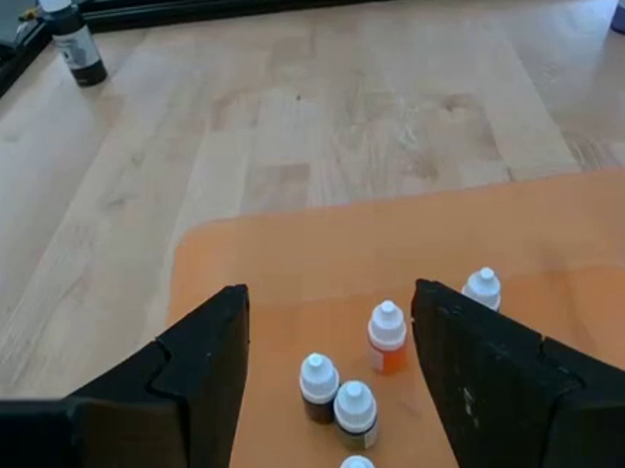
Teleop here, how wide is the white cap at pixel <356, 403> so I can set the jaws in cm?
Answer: 1.7 centimeters
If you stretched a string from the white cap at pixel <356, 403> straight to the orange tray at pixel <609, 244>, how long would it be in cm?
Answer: 18.7 centimeters
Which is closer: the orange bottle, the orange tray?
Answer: The orange bottle
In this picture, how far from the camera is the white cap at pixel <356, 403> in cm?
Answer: 18.9 centimeters
